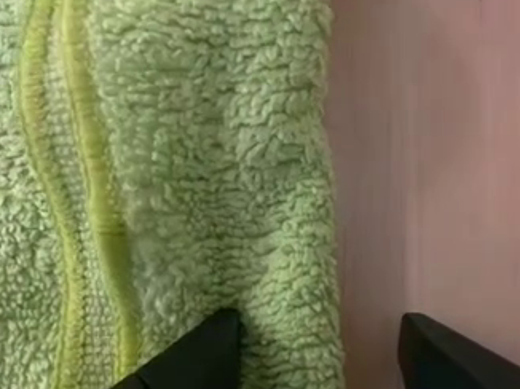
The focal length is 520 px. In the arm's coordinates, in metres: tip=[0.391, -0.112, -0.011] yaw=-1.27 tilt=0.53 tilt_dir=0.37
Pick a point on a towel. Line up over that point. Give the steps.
Towel: at (48, 161)
Spot straight below the gripper: (329, 338)
Gap right in the image ~ -0.056 m
Gap up in the image ~ 0.035 m
Image right, in the arm's axes = (cos(yaw), sin(yaw)) = (cos(-1.27), sin(-1.27)) = (0.296, -0.955)
Image up, in the arm's axes = (-sin(yaw), cos(yaw)) = (0.955, 0.296)
Move = gap right * image right + gap up * image up = -0.056 * (0.296, -0.955) + 0.035 * (0.955, 0.296) = (0.017, 0.064) m
New position = tip + move = (0.391, -0.112) + (0.017, 0.064) = (0.408, -0.048) m
Length of the move = sqrt(0.017**2 + 0.064**2) = 0.066 m
Already lined up (within 0.02 m)? 0.066 >= 0.02, so no
